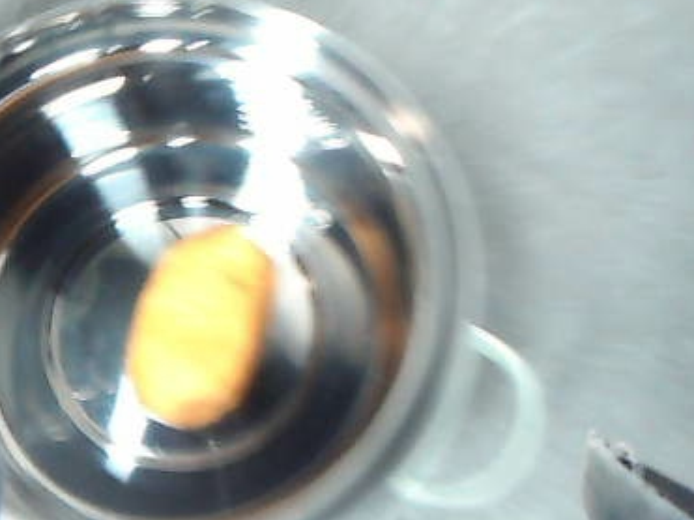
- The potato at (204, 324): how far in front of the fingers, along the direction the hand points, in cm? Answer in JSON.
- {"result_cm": 19.7}
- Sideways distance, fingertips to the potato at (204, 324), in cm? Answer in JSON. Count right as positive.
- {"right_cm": -4.2}
